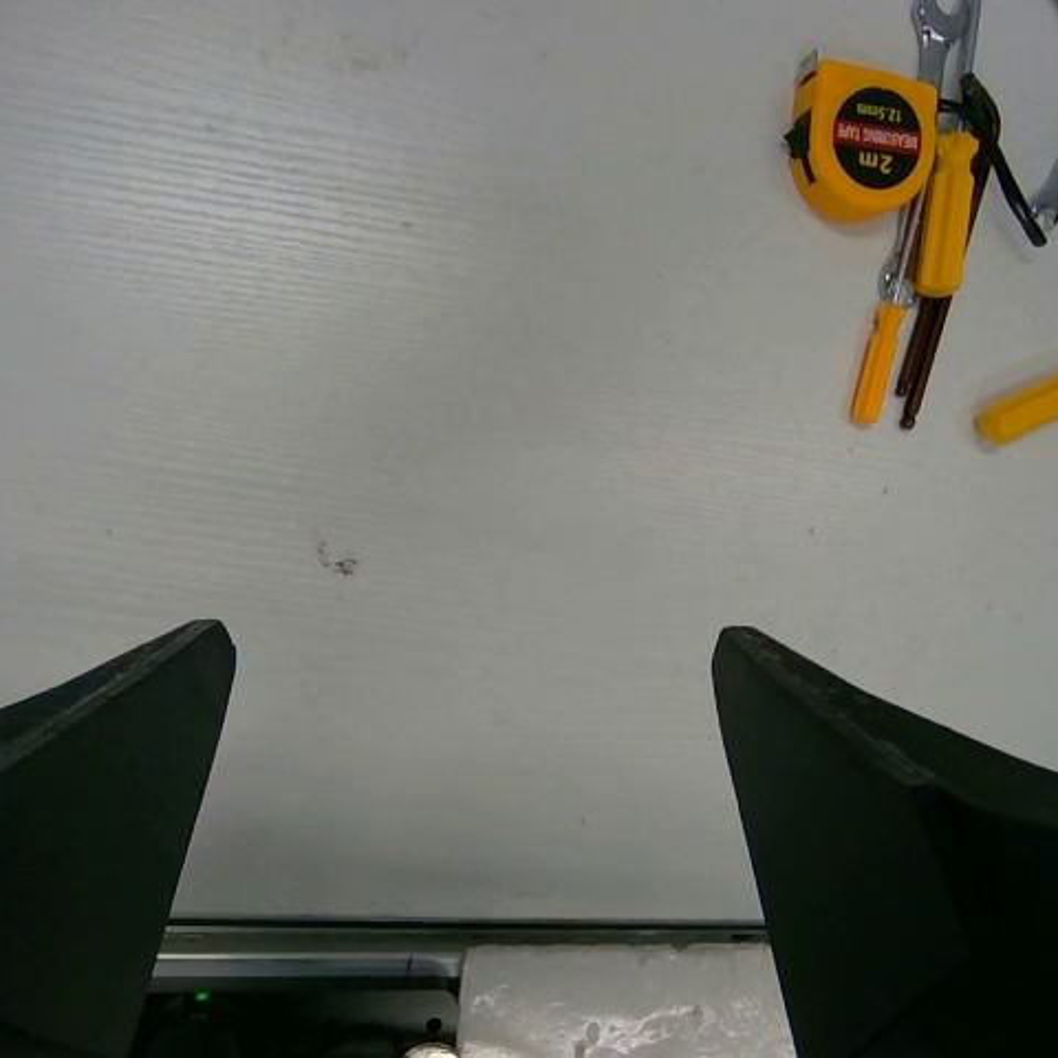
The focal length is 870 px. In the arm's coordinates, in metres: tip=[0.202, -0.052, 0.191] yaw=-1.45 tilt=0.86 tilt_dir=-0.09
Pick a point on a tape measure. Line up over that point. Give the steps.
Tape measure: at (860, 137)
Spot straight below the gripper: (377, 563)
Error right in the picture ≈ 0.186 m
Error up in the picture ≈ 0.167 m
Picture right, in the arm's axes = (cos(yaw), sin(yaw)) = (cos(-1.45), sin(-1.45)) = (0.121, -0.993)
Picture up, in the arm's axes = (-sin(yaw), cos(yaw)) = (0.993, 0.121)
Move = error right × picture right + error up × picture up = 0.186 × (0.121, -0.993) + 0.167 × (0.993, 0.121) = (0.188, -0.164) m
New position = tip + move = (0.202, -0.052) + (0.188, -0.164) = (0.390, -0.216) m
Distance to move = √(0.188² + (-0.164)²) = 0.249 m
Lined up before moving (within 0.02 m)? 0.249 ≥ 0.02, so no
